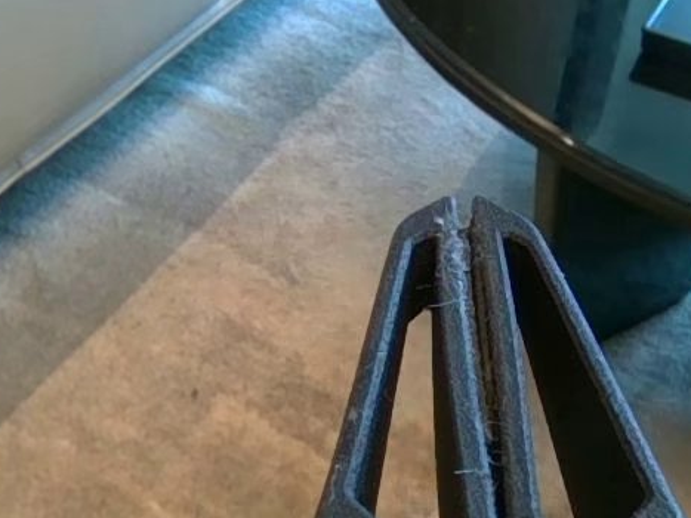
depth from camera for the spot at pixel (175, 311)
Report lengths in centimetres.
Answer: About 107.2 cm
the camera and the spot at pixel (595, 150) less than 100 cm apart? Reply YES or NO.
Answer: YES
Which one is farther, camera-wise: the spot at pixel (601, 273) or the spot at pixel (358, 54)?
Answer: The spot at pixel (358, 54)
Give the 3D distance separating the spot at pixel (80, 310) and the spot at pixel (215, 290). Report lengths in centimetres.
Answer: About 14.8 cm
